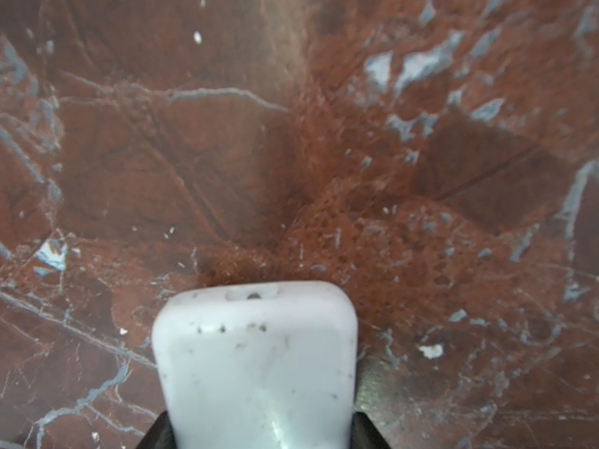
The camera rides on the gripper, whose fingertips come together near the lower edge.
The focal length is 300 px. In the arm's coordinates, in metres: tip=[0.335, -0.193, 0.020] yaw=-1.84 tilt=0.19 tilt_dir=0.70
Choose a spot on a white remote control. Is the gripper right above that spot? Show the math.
White remote control: pixel (254, 387)
Going straight down, the gripper lands at: (265, 433)
Offset right in the image: about -0.002 m
Offset up in the image: about 0.024 m
Image right, in the arm's axes = (cos(yaw), sin(yaw)) = (cos(-1.84), sin(-1.84)) = (-0.266, -0.964)
Image up, in the arm's axes = (-sin(yaw), cos(yaw)) = (0.964, -0.266)
Move = offset right * image right + offset up * image up = -0.002 * (-0.266, -0.964) + 0.024 * (0.964, -0.266) = (0.024, -0.004) m
New position = tip + move = (0.335, -0.193) + (0.024, -0.004) = (0.359, -0.197) m
Distance to move = sqrt(0.024^2 + (-0.004)^2) = 0.024 m
Lined up (within 0.02 m)? 0.024 >= 0.02, so no
